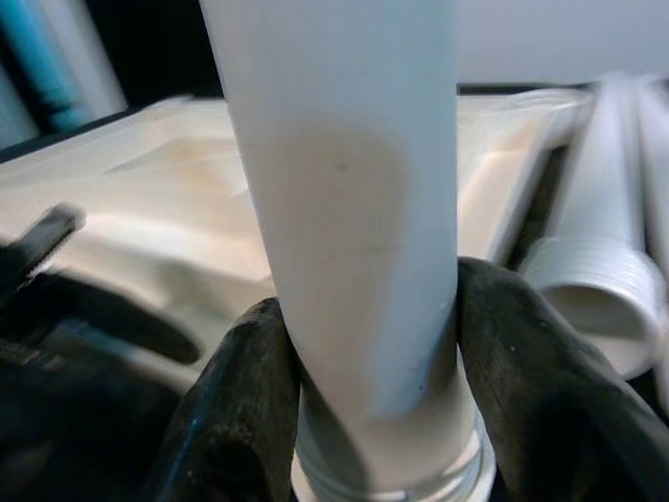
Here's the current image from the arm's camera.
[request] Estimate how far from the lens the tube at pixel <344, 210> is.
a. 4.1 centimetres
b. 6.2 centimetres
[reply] b.
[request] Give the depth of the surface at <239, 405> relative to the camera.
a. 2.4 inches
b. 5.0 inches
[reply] a.
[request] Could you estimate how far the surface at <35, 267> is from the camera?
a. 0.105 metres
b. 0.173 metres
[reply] b.
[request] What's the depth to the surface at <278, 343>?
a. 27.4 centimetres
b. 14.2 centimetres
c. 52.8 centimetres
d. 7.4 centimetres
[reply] d.
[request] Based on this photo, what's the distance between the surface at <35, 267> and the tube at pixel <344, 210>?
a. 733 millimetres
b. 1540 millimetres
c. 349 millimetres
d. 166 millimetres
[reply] d.
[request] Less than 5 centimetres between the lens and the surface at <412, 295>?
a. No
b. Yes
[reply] a.
